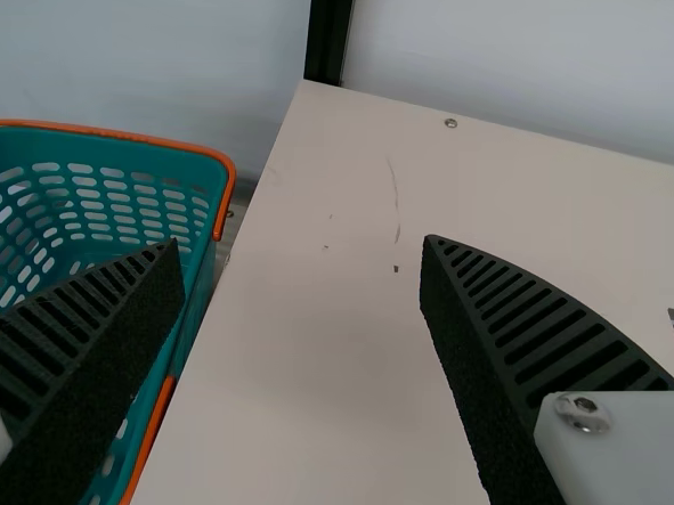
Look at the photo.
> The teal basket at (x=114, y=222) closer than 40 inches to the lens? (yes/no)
Yes.
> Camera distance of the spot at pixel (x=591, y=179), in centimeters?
Around 46.2 centimeters.
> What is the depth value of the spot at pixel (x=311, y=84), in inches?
Around 19.1 inches.
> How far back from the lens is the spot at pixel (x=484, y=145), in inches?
Around 18.4 inches.
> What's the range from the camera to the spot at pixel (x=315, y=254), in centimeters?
Around 35.3 centimeters.
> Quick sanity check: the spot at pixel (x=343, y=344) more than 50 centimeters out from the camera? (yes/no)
No.
